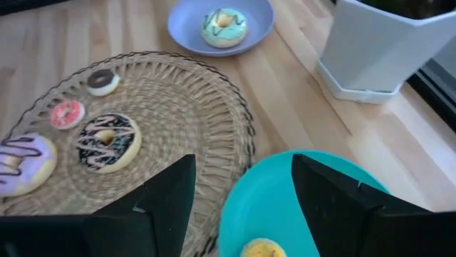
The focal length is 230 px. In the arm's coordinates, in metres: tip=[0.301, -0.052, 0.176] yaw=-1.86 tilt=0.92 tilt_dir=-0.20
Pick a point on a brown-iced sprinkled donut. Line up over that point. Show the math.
Brown-iced sprinkled donut: pixel (103, 79)
Going straight down, the gripper lands at: (254, 228)
Gap right in the picture ≈ -0.225 m
Gap up in the picture ≈ 0.215 m
Picture right, in the arm's axes = (cos(yaw), sin(yaw)) = (cos(-1.86), sin(-1.86)) = (-0.285, -0.958)
Picture up, in the arm's axes = (-sin(yaw), cos(yaw)) = (0.958, -0.285)
Move = gap right · picture right + gap up · picture up = -0.225 · (-0.285, -0.958) + 0.215 · (0.958, -0.285) = (0.270, 0.154) m
Target = tip + move = (0.301, -0.052) + (0.270, 0.154) = (0.571, 0.102) m
Length of the move = √(0.270² + 0.154²) = 0.311 m
Lined up before moving (within 0.02 m)? 0.311 ≥ 0.02, so no
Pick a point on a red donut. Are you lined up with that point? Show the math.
Red donut: pixel (68, 111)
Going straight down, the gripper lands at: (254, 228)
Gap right in the picture ≈ -0.265 m
Gap up in the picture ≈ 0.157 m
Picture right, in the arm's axes = (cos(yaw), sin(yaw)) = (cos(-1.86), sin(-1.86)) = (-0.285, -0.958)
Picture up, in the arm's axes = (-sin(yaw), cos(yaw)) = (0.958, -0.285)
Move = gap right · picture right + gap up · picture up = -0.265 · (-0.285, -0.958) + 0.157 · (0.958, -0.285) = (0.226, 0.209) m
Target = tip + move = (0.301, -0.052) + (0.226, 0.209) = (0.527, 0.157) m
Length of the move = √(0.226² + 0.209²) = 0.308 m
Lined up (within 0.02 m)? 0.308 ≥ 0.02, so no
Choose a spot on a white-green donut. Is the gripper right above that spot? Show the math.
White-green donut: pixel (224, 28)
Going straight down, the gripper lands at: (254, 228)
Gap right in the picture ≈ -0.033 m
Gap up in the picture ≈ 0.312 m
Picture right, in the arm's axes = (cos(yaw), sin(yaw)) = (cos(-1.86), sin(-1.86)) = (-0.285, -0.958)
Picture up, in the arm's axes = (-sin(yaw), cos(yaw)) = (0.958, -0.285)
Move = gap right · picture right + gap up · picture up = -0.033 · (-0.285, -0.958) + 0.312 · (0.958, -0.285) = (0.308, -0.057) m
Target = tip + move = (0.301, -0.052) + (0.308, -0.057) = (0.609, -0.109) m
Length of the move = √(0.308² + (-0.057)²) = 0.313 m
Lined up (within 0.02 m)? 0.313 ≥ 0.02, so no
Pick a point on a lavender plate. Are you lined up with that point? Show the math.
Lavender plate: pixel (186, 18)
Going straight down, the gripper lands at: (254, 228)
Gap right in the picture ≈ -0.110 m
Gap up in the picture ≈ 0.378 m
Picture right, in the arm's axes = (cos(yaw), sin(yaw)) = (cos(-1.86), sin(-1.86)) = (-0.285, -0.958)
Picture up, in the arm's axes = (-sin(yaw), cos(yaw)) = (0.958, -0.285)
Move = gap right · picture right + gap up · picture up = -0.110 · (-0.285, -0.958) + 0.378 · (0.958, -0.285) = (0.393, -0.002) m
Target = tip + move = (0.301, -0.052) + (0.393, -0.002) = (0.694, -0.054) m
Length of the move = √(0.393² + (-0.002)²) = 0.393 m
Lined up (within 0.02 m)? 0.393 ≥ 0.02, so no
